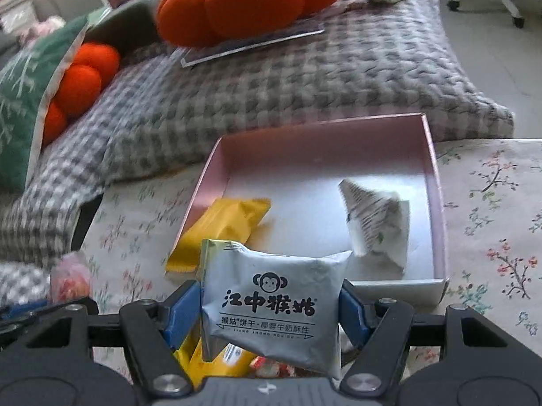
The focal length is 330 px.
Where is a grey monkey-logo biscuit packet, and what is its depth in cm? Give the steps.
Pixel: (274, 306)
Endpoints: (266, 357), (276, 255)
Apparent size = sqrt((276 - 266)**2 + (357 - 255)**2) = 102 px
True size ~ 4.2 cm
Distance from the camera = focal length * true size / apparent size = 330 * 4.2 / 102 = 13.6 cm
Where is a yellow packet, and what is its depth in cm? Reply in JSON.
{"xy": [233, 220], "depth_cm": 31.7}
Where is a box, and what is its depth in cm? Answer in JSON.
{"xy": [296, 166], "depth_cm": 39.3}
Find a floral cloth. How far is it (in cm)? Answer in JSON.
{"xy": [535, 210], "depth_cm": 25.2}
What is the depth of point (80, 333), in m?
0.069
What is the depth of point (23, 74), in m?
0.484
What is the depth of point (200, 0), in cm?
41.1
